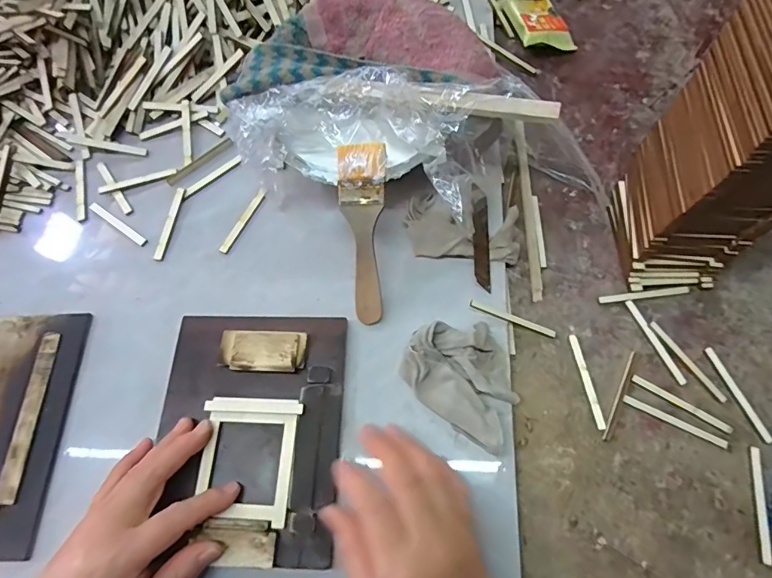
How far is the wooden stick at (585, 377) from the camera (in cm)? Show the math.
Opposite edges: (571, 334), (602, 430)
True span across the view ≈ 8.4 cm
Apparent span = sqrt((602 - 571)^2 + (430 - 334)^2) = 101 px
Focal length ≈ 450 px
Depth = focal length * true span / apparent span = 450 * 8.4 / 101 = 37.4 cm
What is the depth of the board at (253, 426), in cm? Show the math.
Opposite edges: (255, 316), (255, 566)
True span across the view ≈ 19.8 cm
Apparent span = 566 - 316 = 250 px
Depth = focal length * true span / apparent span = 450 * 19.8 / 250 = 35.6 cm
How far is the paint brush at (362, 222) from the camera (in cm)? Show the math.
Opposite edges: (363, 143), (363, 324)
True span across the view ≈ 15.5 cm
Apparent span = 324 - 143 = 181 px
Depth = focal length * true span / apparent span = 450 * 15.5 / 181 = 38.5 cm
